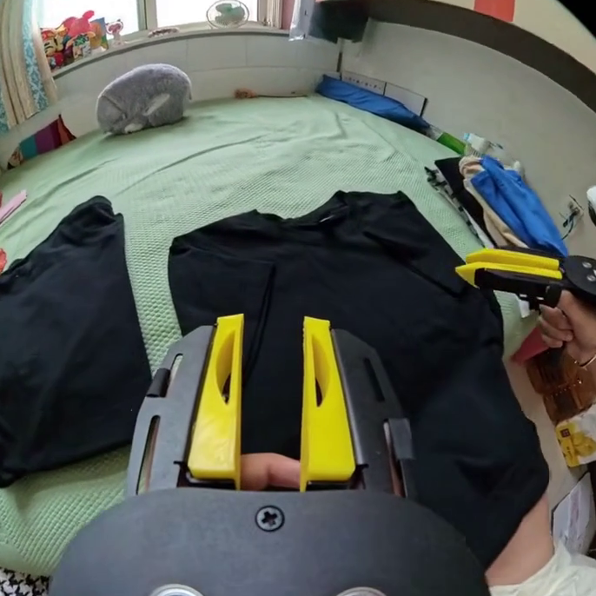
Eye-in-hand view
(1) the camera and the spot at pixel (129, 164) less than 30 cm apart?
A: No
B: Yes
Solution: A
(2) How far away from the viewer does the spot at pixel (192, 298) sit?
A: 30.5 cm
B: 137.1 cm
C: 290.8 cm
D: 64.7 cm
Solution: A
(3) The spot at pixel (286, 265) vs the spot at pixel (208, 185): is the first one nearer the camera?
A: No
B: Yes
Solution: B
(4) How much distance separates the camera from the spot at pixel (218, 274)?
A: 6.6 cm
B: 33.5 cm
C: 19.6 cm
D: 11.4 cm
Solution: B
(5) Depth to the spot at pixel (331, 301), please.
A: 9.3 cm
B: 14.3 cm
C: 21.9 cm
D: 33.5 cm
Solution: D
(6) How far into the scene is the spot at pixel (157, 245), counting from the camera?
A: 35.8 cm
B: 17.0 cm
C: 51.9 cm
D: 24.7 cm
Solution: A
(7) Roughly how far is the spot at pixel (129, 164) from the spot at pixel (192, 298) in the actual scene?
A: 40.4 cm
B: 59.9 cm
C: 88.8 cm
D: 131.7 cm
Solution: B
